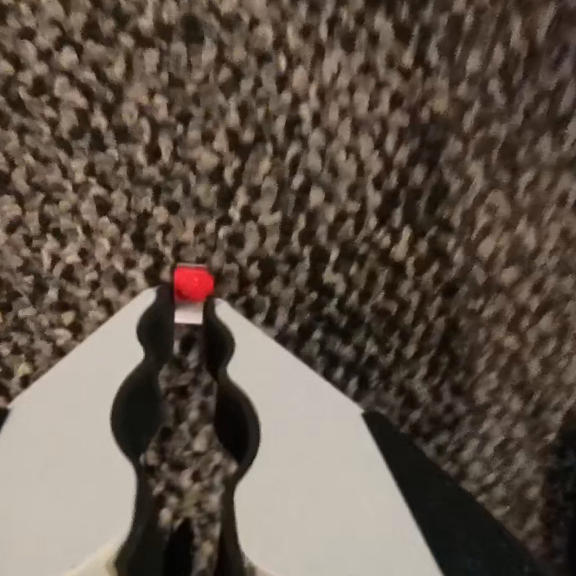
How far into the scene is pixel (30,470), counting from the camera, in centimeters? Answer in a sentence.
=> The camera is separated from pixel (30,470) by 7.4 centimeters.
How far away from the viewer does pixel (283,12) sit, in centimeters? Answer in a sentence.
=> Seen from the camera, pixel (283,12) lies at a depth of 15.4 centimeters.
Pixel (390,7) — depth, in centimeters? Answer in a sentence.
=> In this image, the depth of pixel (390,7) is roughly 16.5 centimeters.
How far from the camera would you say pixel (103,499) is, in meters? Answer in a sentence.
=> The camera is separated from pixel (103,499) by 0.072 meters.
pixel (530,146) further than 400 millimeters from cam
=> Nope
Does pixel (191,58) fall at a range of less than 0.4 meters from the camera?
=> Yep
